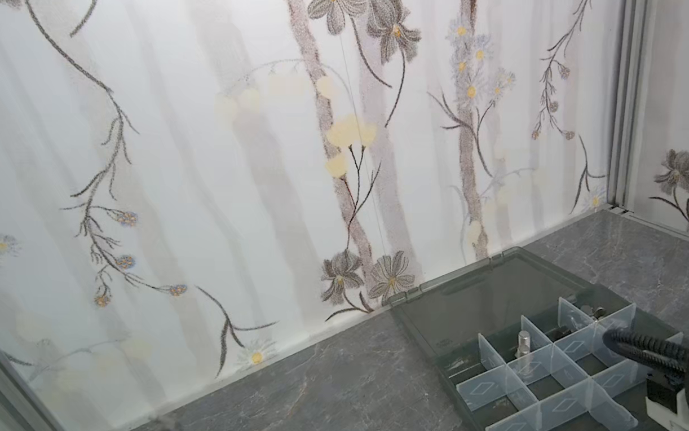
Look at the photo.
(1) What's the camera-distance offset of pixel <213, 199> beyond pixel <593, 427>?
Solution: 6.8 in
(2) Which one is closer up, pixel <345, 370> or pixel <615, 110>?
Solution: Pixel <345, 370>
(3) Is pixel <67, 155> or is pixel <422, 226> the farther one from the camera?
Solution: Pixel <422, 226>
